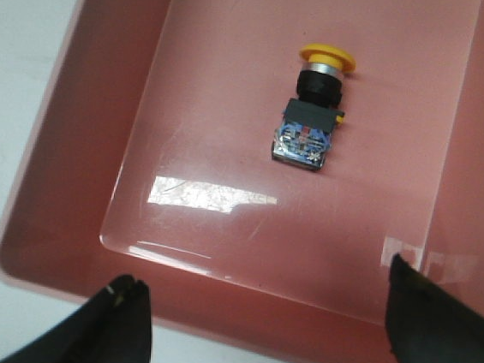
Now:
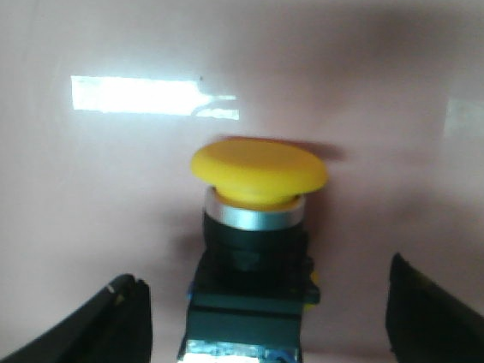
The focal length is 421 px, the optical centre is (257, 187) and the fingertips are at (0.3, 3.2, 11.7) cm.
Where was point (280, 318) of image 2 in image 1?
[326, 117]
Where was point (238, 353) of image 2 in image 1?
[304, 130]
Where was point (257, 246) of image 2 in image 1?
[324, 80]
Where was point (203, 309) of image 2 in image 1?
[293, 106]
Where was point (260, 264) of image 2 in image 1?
[322, 91]
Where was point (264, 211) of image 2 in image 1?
[329, 66]
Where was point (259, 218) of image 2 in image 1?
[327, 68]
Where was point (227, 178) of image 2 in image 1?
[318, 46]
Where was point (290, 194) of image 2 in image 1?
[342, 61]
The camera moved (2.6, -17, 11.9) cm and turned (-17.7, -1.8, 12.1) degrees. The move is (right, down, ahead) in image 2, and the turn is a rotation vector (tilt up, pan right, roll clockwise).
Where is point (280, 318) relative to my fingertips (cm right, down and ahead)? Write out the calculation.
Same point in image 1: (326, 117)
Lens distortion: small
Corrected for the turn = (326, 117) rotated by (17.7, 1.8, -12.1) degrees = (315, -45)
Disparity in y = -45 − 318 = -363 px
Pixels from centre = -45 − 187 = -232 px
Depth = (focal length × move down − pixels from centre × move ahead) ÷ disparity = (421 × (-17) − (-232) × 11.9) ÷ (-363) = (-7157 − (-2760.8)) ÷ (-363) = -4396.2 ÷ (-363) = 12.1 cm
Right of the camera = (x − centre x) × depth ÷ focal length = (280 − 257) × 12.1 ÷ 421 = 0.7 cm
Down from the camera = (y − centre y) × depth ÷ focal length = (318 − 187) × 12.1 ÷ 421 = 3.8 cm
From the fingertips = (right, down, depth) − fingertips = (0.7, 3.8, 12.1) − (0.3, 3.2, 11.7) = (0.4, 0.6, 0.4) cm
Would the fingertips close on that exact spot? yes
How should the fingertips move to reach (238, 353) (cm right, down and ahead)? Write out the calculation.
Same point in image 1: (304, 130)
Lens distortion: small
Corrected for the turn = (304, 130) rotated by (17.7, 1.8, -12.1) degrees = (294, -24)
Disparity in y = -24 − 353 = -377 px
Pixels from centre = -24 − 187 = -211 px
Depth = (focal length × move down − pixels from centre × move ahead) ÷ disparity = (421 × (-17) − (-211) × 11.9) ÷ (-377) = (-7157 − (-2510.9)) ÷ (-377) = -4646.1 ÷ (-377) = 12.3 cm
Right of the camera = (x − centre x) × depth ÷ focal length = (238 − 257) × 12.3 ÷ 421 = -0.6 cm
Down from the camera = (y − centre y) × depth ÷ focal length = (353 − 187) × 12.3 ÷ 421 = 4.8 cm
From the fingertips = (right, down, depth) − fingertips = (-0.6, 4.8, 12.3) − (0.3, 3.2, 11.7) = (-0.9, 1.6, 0.6) cm
Would the fingertips close on that exact spot? maybe
